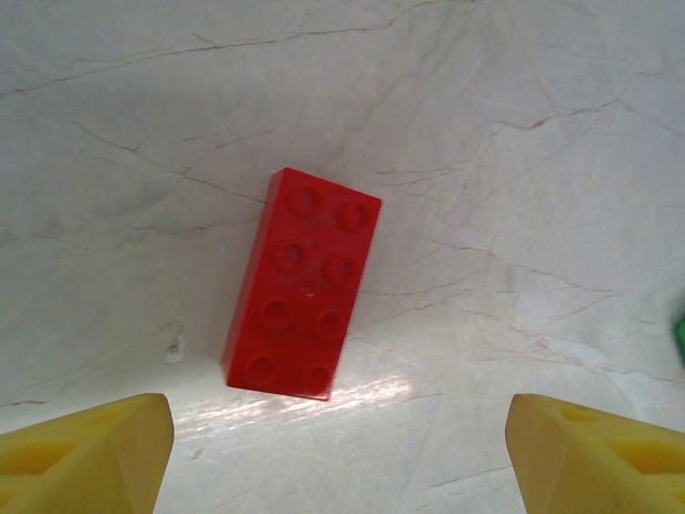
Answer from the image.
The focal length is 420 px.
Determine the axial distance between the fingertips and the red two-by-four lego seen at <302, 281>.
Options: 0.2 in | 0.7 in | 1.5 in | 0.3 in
1.5 in

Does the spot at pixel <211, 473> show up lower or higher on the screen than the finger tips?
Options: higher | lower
lower

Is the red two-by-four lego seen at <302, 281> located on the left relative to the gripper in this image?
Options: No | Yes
Yes

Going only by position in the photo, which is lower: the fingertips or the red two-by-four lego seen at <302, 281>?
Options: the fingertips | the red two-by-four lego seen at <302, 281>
the fingertips

